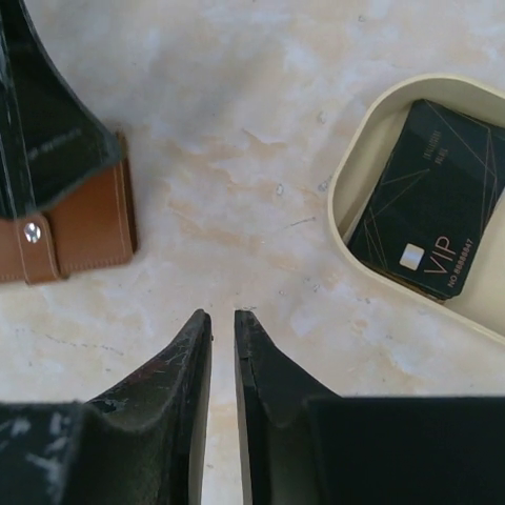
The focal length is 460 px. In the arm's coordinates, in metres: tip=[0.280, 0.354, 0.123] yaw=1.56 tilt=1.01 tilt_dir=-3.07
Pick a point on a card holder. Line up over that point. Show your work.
Card holder: pixel (73, 239)
Going straight down, the gripper lands at: (250, 317)
Error right in the picture ≈ -0.098 m
Error up in the picture ≈ 0.044 m
Picture right, in the arm's axes = (cos(yaw), sin(yaw)) = (cos(1.56), sin(1.56)) = (0.011, 1.000)
Picture up, in the arm's axes = (-sin(yaw), cos(yaw)) = (-1.000, 0.011)
Move = error right * picture right + error up * picture up = -0.098 * (0.011, 1.000) + 0.044 * (-1.000, 0.011) = (-0.045, -0.098) m
New position = tip + move = (0.280, 0.354) + (-0.045, -0.098) = (0.235, 0.256) m
Distance to move = sqrt((-0.045)^2 + (-0.098)^2) = 0.108 m
Lined up to begin with (within 0.02 m)? 0.108 >= 0.02, so no
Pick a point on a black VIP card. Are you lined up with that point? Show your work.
Black VIP card: pixel (453, 158)
Going straight down, the gripper lands at: (250, 317)
Error right in the picture ≈ 0.102 m
Error up in the picture ≈ 0.077 m
Picture right, in the arm's axes = (cos(yaw), sin(yaw)) = (cos(1.56), sin(1.56)) = (0.011, 1.000)
Picture up, in the arm's axes = (-sin(yaw), cos(yaw)) = (-1.000, 0.011)
Move = error right * picture right + error up * picture up = 0.102 * (0.011, 1.000) + 0.077 * (-1.000, 0.011) = (-0.076, 0.103) m
New position = tip + move = (0.280, 0.354) + (-0.076, 0.103) = (0.204, 0.457) m
Distance to move = sqrt((-0.076)^2 + 0.103^2) = 0.128 m
Lined up (within 0.02 m)? 0.128 >= 0.02, so no
